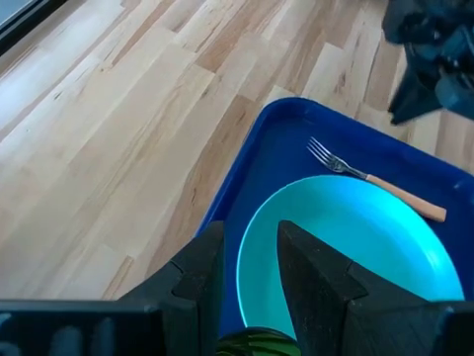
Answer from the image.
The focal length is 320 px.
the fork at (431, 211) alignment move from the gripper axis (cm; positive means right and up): [26.0, -12.5]
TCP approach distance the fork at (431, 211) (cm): 28.4
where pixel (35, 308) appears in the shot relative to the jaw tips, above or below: below
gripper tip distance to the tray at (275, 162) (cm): 33.8
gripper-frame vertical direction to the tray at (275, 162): down
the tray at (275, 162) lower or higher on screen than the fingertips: higher
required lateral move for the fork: right
